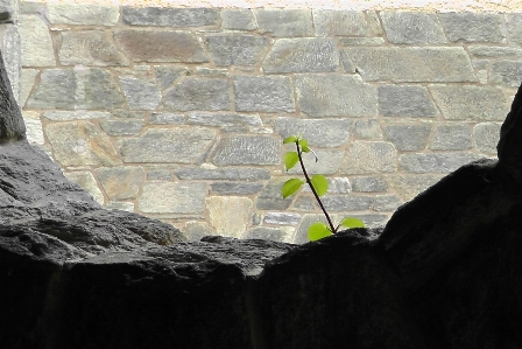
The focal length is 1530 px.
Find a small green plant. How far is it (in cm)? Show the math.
Pixel: (315, 188)
Edges: (286, 138), (333, 234)
Size in the image = sqrt((333 - 286)^2 + (234 - 138)^2) = 107 px
Actual size ≈ 17.1 cm
Depth = focal length * actual size / size in the image = 1530 * 17.1 / 107 = 244.5 cm
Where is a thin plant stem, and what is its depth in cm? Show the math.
Pixel: (312, 188)
Edges: (296, 140), (333, 232)
Size in the image = sqrt((333 - 296)^2 + (232 - 140)^2) = 99 px
Actual size ≈ 15.4 cm
Depth = focal length * actual size / size in the image = 1530 * 15.4 / 99 = 238.0 cm
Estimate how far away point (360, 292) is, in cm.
186.5
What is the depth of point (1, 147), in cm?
249.5
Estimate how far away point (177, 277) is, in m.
1.901
